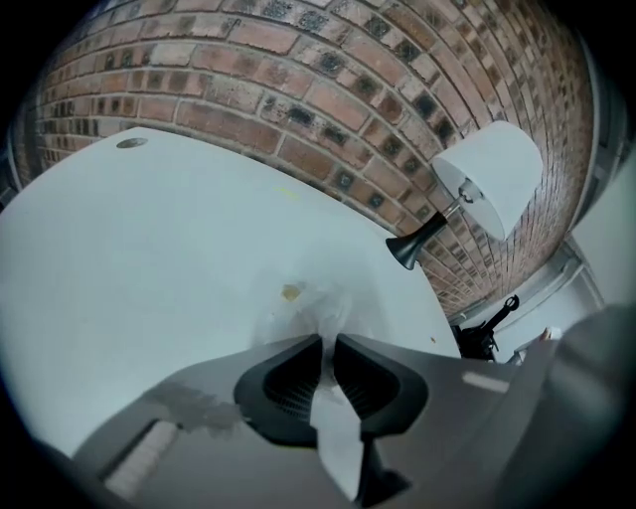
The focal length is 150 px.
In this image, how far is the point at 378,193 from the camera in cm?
34.2

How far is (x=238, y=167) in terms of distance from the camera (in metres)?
0.211

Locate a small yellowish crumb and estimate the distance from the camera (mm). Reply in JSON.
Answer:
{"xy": [289, 292], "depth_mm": 131}

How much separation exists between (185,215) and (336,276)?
0.171 meters

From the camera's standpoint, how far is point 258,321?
98 mm

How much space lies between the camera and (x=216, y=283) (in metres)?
0.096

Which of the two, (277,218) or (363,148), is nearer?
(277,218)

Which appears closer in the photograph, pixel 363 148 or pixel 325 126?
pixel 325 126

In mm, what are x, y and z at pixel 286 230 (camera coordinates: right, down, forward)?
(-43, -35, 176)

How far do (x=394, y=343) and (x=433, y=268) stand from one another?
0.636m

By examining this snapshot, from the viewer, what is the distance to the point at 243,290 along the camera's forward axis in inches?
4.14

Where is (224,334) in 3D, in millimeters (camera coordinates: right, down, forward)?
(-62, 48, 79)

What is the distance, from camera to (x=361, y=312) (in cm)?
15.6

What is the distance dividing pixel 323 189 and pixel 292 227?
0.191 metres

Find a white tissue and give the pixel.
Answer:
[321,309]

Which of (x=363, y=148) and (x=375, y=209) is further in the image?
(x=375, y=209)

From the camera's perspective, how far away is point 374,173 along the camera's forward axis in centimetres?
30.5

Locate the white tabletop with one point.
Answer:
[149, 250]

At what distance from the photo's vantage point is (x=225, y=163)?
199 mm

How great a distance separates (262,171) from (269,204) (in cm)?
10.8
